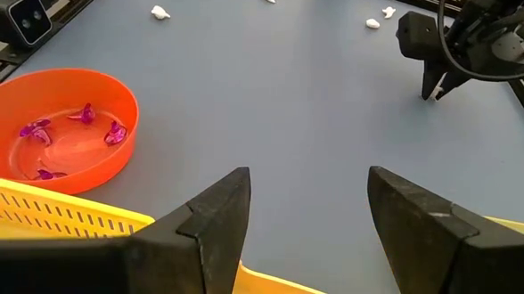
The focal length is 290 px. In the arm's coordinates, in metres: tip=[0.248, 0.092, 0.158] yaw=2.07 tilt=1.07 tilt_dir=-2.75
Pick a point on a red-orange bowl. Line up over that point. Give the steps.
Red-orange bowl: at (67, 128)
Where the gripper would land: (262, 272)
Gap right in the picture: about -0.193 m
Gap up in the picture: about 0.122 m
Picture right, in the arm's axes = (cos(yaw), sin(yaw)) = (cos(2.07), sin(2.07)) = (-0.479, 0.878)
Picture up, in the arm's axes = (-sin(yaw), cos(yaw)) = (-0.878, -0.479)
Move = gap right * picture right + gap up * picture up = -0.193 * (-0.479, 0.878) + 0.122 * (-0.878, -0.479) = (-0.015, -0.228) m
New position = tip + move = (0.248, 0.092) + (-0.015, -0.228) = (0.233, -0.136) m
Length of the move = sqrt((-0.015)^2 + (-0.228)^2) = 0.228 m
Lined up before moving (within 0.02 m)? 0.228 >= 0.02, so no
